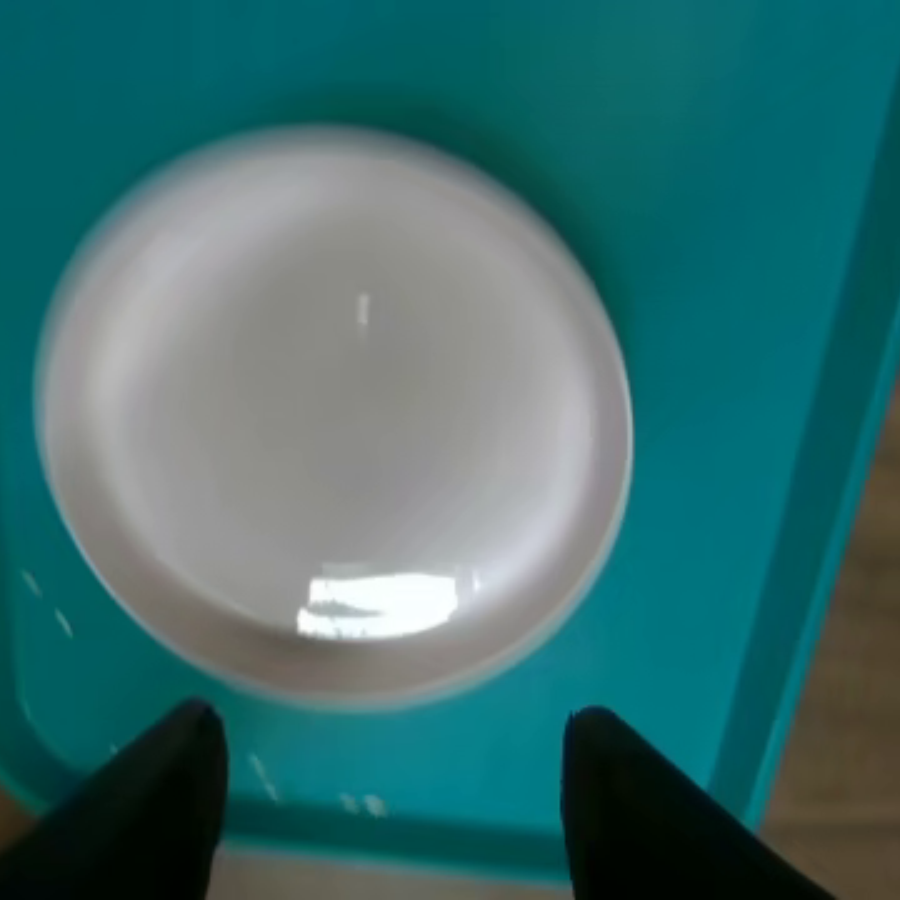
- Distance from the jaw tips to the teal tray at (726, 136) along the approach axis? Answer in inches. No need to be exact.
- 7 in
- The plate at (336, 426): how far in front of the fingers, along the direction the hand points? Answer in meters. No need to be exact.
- 0.17 m
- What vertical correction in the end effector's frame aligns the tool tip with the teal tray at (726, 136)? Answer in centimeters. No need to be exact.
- up 5 cm
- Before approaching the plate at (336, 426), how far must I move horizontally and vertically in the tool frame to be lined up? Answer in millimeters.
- left 20 mm, down 36 mm
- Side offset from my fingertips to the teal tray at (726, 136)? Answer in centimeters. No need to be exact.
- right 9 cm
